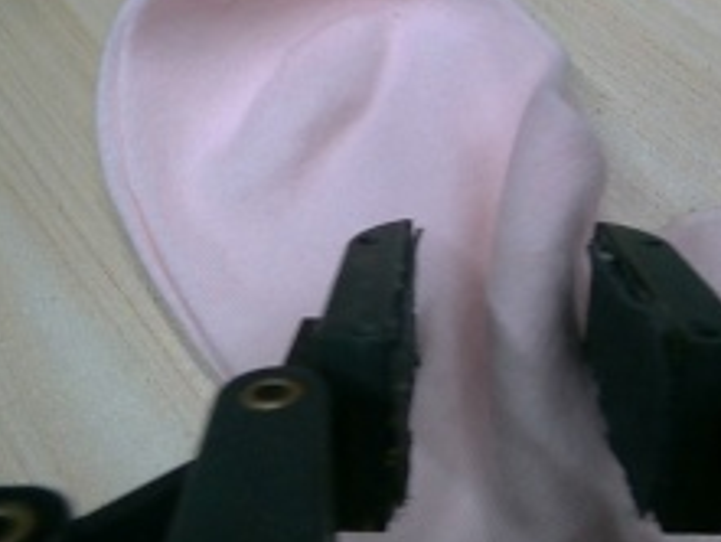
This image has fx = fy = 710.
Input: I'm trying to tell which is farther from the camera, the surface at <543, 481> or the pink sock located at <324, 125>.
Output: the pink sock located at <324, 125>
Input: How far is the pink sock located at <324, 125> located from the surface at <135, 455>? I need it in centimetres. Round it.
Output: 6 cm
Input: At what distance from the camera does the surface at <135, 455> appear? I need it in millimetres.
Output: 128 mm
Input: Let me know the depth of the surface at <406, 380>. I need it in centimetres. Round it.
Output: 8 cm
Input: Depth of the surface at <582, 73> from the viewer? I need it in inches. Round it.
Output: 5 in
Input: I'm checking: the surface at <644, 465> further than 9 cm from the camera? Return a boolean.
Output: false
